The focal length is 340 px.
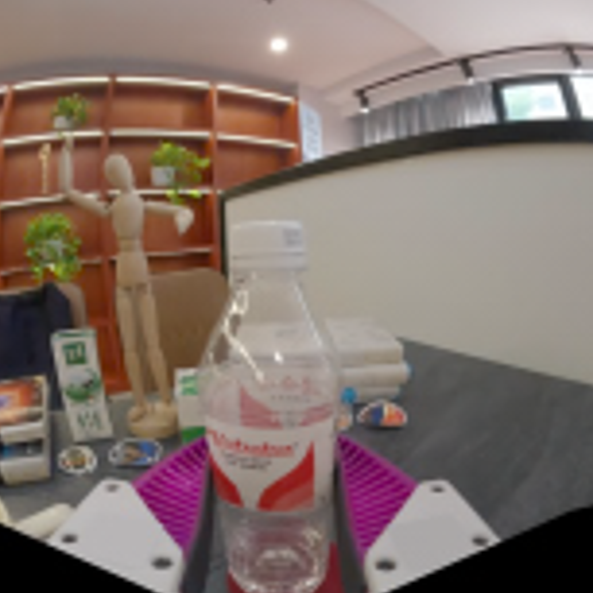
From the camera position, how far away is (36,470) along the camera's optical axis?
22.6cm

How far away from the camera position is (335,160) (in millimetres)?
792

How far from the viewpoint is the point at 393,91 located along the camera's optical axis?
7.865 feet

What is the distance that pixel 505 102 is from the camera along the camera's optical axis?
198.5cm

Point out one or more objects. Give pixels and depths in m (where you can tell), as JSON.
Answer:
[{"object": "white wall", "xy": [517, 277], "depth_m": 0.490}, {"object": "clear plastic water bottle", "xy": [273, 354]}, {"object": "cluttered table", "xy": [490, 424], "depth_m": 0.346}]

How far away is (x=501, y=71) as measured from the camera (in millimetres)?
1593

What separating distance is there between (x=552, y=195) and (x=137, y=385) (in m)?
0.664

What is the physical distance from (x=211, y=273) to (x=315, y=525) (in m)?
1.027

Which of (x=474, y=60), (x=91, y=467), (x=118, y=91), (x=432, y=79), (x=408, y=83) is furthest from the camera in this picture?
(x=408, y=83)

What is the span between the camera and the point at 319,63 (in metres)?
2.265

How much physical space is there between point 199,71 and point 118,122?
754 mm

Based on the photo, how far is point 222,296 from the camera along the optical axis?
1098 millimetres

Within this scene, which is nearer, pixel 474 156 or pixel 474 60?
pixel 474 156

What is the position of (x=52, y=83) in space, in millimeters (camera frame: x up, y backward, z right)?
(1484, -1475, -1628)

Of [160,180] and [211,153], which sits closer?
[160,180]

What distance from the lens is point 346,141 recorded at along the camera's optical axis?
2947 mm

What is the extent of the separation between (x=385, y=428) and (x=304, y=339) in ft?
1.019

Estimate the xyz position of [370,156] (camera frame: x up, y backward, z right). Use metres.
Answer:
(0.315, -0.712, 0.170)
